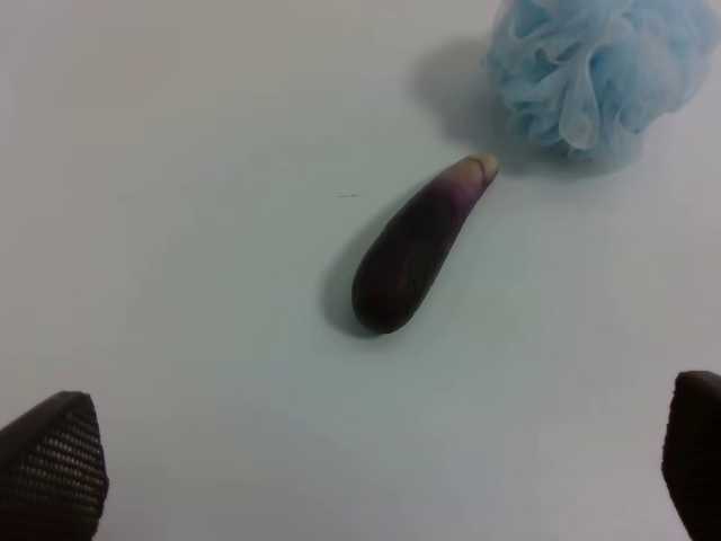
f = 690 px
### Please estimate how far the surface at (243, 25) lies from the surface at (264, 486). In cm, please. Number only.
36.3

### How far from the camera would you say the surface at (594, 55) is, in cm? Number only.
40.4

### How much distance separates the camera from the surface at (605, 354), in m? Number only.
0.400

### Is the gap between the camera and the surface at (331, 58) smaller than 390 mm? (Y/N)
N

